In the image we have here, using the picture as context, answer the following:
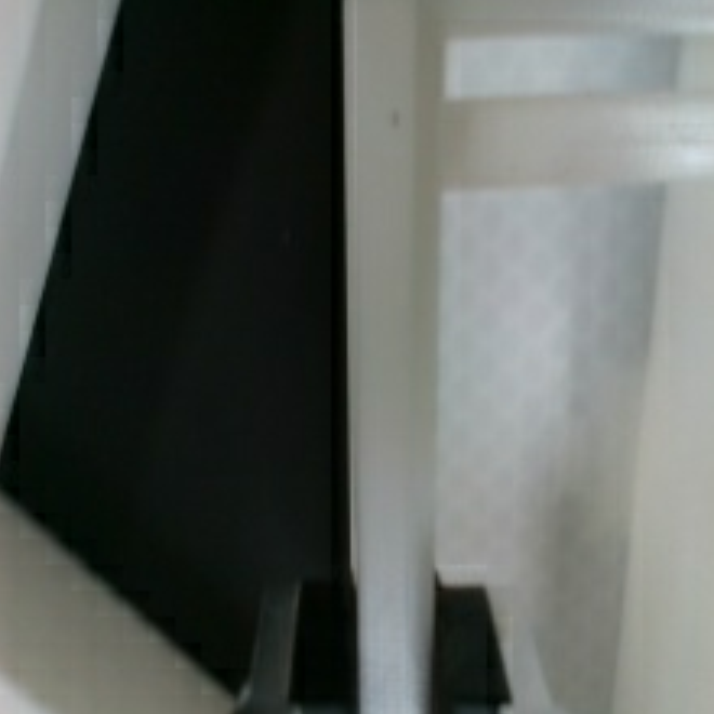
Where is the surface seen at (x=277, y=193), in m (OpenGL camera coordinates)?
(-0.020, 0.023, -0.130)

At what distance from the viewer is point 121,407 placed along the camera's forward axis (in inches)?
5.62

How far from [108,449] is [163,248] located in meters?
0.04

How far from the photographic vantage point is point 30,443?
0.14 meters

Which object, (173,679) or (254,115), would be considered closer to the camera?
(254,115)

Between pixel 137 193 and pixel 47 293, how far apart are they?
3.0cm

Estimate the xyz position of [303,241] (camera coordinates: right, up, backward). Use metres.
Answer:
(-0.014, 0.017, -0.132)

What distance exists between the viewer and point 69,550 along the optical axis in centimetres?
15.2

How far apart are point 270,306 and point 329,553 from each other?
0.04 metres

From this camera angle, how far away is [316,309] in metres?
0.14

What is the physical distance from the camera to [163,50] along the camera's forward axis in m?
0.12

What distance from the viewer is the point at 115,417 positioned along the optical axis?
14.3 cm

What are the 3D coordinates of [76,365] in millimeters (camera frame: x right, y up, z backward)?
(-76, -1, -141)

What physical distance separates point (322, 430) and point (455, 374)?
3.8 cm

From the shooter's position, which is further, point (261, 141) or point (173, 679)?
point (173, 679)

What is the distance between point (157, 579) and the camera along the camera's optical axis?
0.499ft

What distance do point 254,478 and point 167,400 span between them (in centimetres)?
2.7

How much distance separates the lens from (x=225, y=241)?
5.24 inches

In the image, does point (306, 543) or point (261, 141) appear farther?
point (306, 543)

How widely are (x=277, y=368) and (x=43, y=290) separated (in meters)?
0.06

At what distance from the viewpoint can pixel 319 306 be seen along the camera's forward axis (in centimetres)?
13.5
